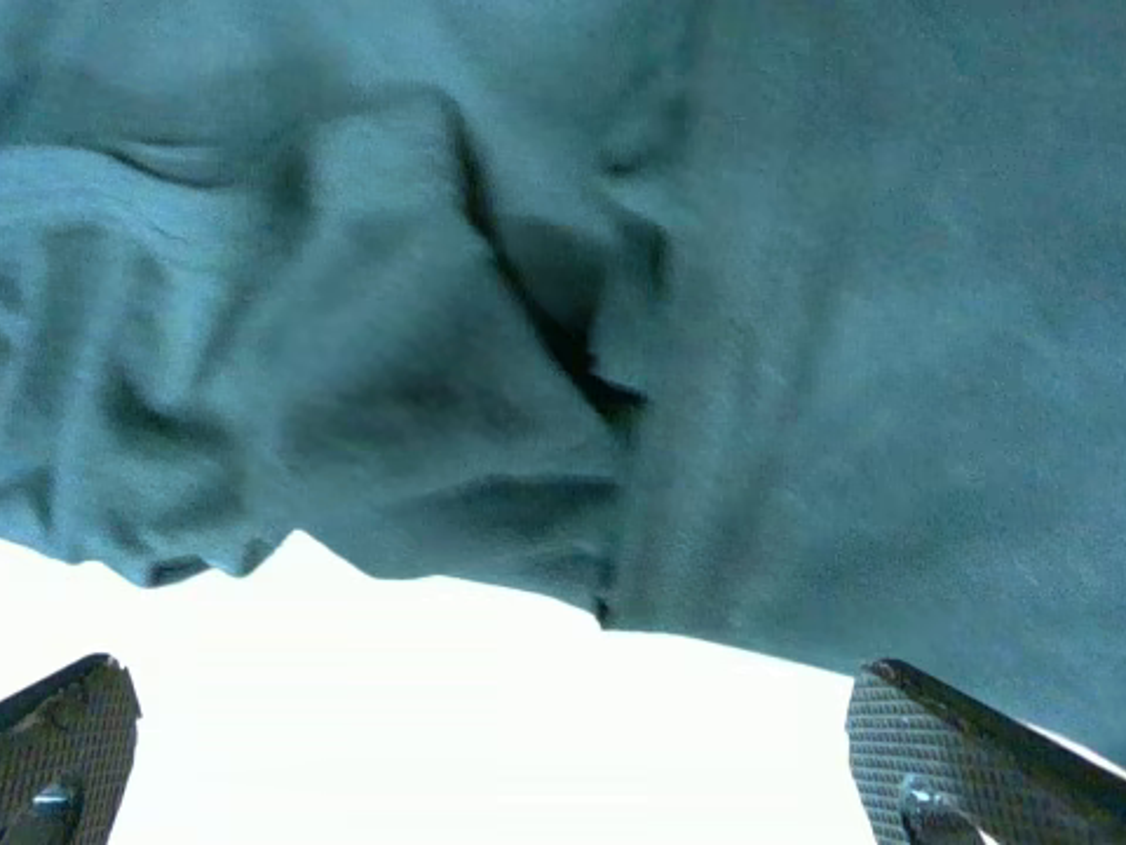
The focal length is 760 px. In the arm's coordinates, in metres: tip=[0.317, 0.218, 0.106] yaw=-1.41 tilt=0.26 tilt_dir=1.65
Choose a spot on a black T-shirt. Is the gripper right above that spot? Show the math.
Black T-shirt: pixel (693, 315)
Spot straight below the gripper: (607, 387)
Error right in the picture: about 0.019 m
Error up in the picture: about 0.020 m
Picture right, in the arm's axes = (cos(yaw), sin(yaw)) = (cos(-1.41), sin(-1.41)) = (0.160, -0.987)
Picture up, in the arm's axes = (-sin(yaw), cos(yaw)) = (0.987, 0.160)
Move = error right * picture right + error up * picture up = 0.019 * (0.160, -0.987) + 0.020 * (0.987, 0.160) = (0.023, -0.016) m
New position = tip + move = (0.317, 0.218) + (0.023, -0.016) = (0.340, 0.202) m
Length of the move = sqrt(0.023^2 + (-0.016)^2) = 0.028 m
Lined up (within 0.02 m)? 0.028 >= 0.02, so no
